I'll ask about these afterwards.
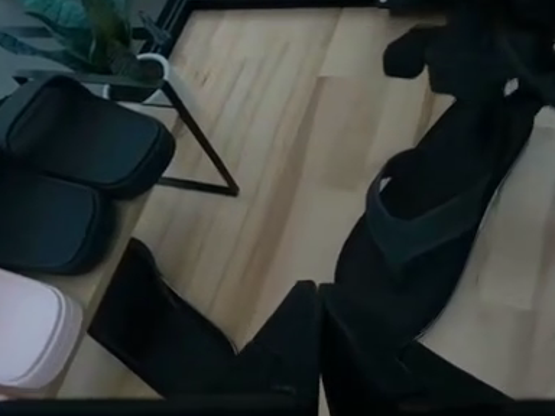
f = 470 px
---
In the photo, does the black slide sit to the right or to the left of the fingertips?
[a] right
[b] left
[b]

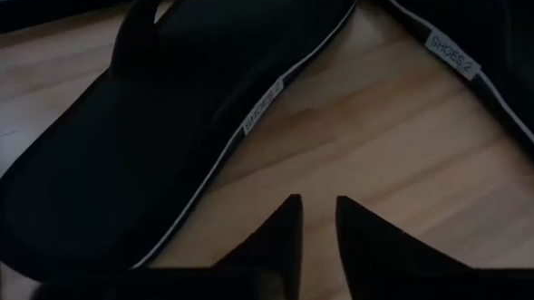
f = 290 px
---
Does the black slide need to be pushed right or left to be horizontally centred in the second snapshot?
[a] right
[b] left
[b]

